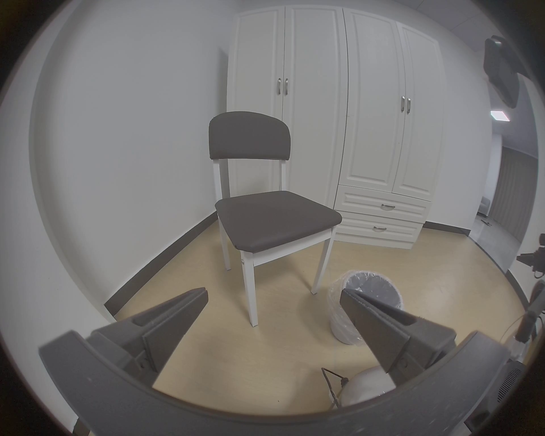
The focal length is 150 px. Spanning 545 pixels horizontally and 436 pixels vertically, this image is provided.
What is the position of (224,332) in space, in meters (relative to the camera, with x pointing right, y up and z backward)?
(-0.195, -0.464, -0.489)

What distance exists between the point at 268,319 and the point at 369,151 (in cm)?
108.9

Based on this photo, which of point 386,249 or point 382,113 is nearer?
point 382,113

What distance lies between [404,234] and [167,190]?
5.668 ft

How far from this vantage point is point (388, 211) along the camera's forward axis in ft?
2.914

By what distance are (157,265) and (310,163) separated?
1.156 meters

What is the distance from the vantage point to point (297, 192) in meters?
1.016

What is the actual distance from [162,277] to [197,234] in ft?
1.474

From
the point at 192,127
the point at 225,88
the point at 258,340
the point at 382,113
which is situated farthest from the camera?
the point at 225,88

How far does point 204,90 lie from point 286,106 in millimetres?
665

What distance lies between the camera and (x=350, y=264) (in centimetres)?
86.3

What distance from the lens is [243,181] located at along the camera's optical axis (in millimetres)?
1060

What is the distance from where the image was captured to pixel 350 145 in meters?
0.795

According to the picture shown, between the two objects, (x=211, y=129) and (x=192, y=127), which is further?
(x=192, y=127)

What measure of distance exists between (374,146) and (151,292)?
155.3 cm

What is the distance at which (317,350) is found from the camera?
43.2 centimetres

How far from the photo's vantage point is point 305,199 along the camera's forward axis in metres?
0.626

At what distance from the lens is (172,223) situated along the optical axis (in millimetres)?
844

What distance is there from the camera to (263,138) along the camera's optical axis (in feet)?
1.985

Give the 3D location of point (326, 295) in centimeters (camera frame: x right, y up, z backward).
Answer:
(27.3, -39.0, -67.0)

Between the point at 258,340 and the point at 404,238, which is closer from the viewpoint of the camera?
the point at 258,340

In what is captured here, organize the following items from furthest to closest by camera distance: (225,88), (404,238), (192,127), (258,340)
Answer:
(225,88)
(404,238)
(192,127)
(258,340)

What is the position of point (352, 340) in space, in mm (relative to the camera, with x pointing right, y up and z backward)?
(276, -424, -377)
